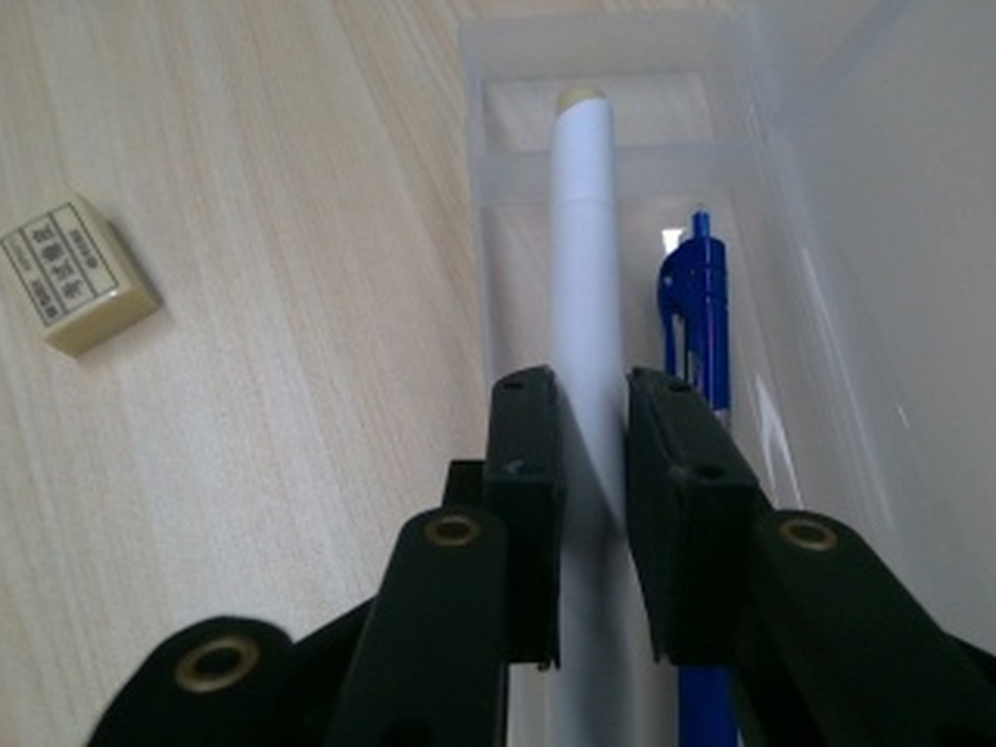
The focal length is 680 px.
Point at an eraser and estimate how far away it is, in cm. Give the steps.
Pixel: (76, 275)
Endpoints: (41, 212), (110, 333)
Span in the image = sqrt((110 - 41)**2 + (333 - 212)**2) = 139 px
True span ~ 3.3 cm
Depth = focal length * true span / span in the image = 680 * 3.3 / 139 = 16.1 cm
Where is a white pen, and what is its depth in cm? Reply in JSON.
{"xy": [583, 219], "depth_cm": 9.7}
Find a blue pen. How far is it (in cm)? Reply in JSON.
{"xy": [698, 297], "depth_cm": 15.6}
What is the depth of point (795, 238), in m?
0.16
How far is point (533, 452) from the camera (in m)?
0.07
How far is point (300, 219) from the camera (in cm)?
17.4
